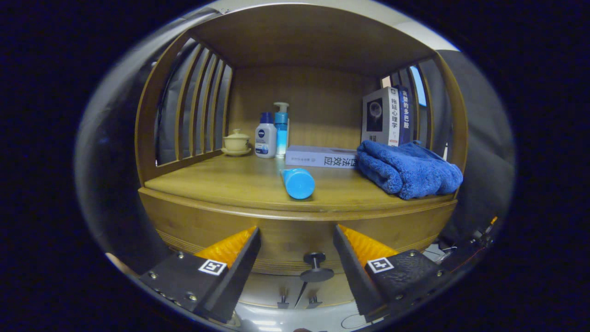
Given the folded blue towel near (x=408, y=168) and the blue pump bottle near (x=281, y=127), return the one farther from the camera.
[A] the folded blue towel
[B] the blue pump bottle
B
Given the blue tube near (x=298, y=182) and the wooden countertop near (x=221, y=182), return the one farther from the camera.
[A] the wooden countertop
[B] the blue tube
A
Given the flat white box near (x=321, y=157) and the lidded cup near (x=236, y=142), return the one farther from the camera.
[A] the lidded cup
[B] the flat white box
A
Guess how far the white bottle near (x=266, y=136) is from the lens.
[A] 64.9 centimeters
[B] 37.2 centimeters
B
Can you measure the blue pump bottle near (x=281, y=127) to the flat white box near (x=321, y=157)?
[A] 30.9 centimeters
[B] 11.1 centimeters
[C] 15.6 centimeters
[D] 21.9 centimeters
C
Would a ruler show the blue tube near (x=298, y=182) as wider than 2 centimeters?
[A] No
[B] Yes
B
